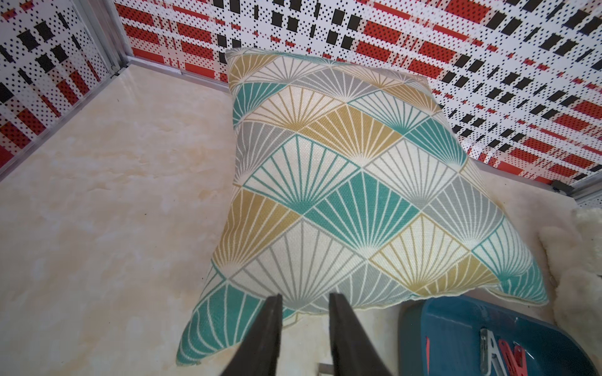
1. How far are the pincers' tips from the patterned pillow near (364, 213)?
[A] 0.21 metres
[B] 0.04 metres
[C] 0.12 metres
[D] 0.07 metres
C
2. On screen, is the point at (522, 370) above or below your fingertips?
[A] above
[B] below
B
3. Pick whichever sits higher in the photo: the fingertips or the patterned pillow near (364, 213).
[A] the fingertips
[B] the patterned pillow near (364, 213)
B
